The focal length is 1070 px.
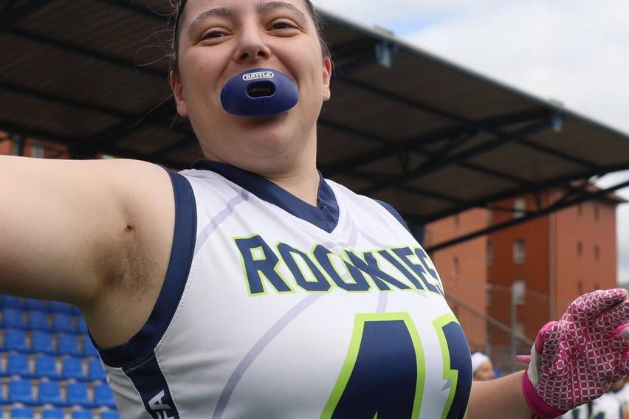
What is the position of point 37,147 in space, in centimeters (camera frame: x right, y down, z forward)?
(-578, -130, 2225)

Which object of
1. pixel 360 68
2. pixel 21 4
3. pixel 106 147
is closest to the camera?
pixel 21 4

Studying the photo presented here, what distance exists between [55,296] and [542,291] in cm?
5897

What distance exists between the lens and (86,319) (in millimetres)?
1542

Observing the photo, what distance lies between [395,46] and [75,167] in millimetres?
16347

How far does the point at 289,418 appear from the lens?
149 cm

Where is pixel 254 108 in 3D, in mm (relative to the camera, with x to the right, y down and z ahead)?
(-96, -160, 1701)

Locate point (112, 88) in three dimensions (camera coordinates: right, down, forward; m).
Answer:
(-3.64, -2.18, 19.23)

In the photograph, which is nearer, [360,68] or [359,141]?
[360,68]

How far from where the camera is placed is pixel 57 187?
4.66 ft

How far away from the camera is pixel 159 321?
1497 millimetres

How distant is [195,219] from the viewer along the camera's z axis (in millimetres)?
1565

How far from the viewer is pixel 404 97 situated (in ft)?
66.9

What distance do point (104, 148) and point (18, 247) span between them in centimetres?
2103

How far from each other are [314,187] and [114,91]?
709 inches

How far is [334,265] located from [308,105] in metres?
0.30

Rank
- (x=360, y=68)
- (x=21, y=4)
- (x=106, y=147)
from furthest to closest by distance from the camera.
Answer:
(x=106, y=147), (x=360, y=68), (x=21, y=4)

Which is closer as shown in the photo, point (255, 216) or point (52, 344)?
point (255, 216)

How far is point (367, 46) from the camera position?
17509 mm

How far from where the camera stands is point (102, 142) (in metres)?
21.9

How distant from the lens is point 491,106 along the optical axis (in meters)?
21.1

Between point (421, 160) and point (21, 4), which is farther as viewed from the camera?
point (421, 160)

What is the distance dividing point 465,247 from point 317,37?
165 feet
